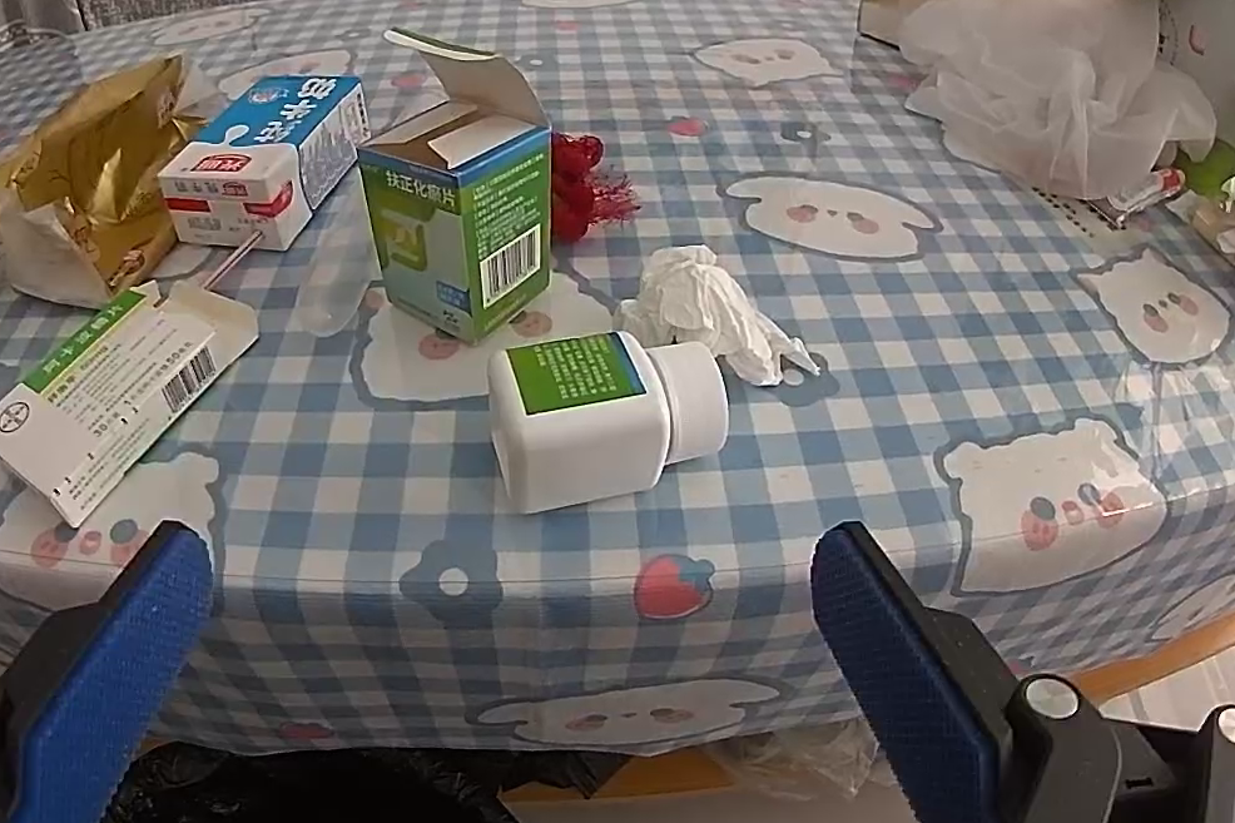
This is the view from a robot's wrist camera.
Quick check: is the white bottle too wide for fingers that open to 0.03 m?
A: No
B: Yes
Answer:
B: Yes
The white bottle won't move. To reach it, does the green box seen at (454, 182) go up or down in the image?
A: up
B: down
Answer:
B: down
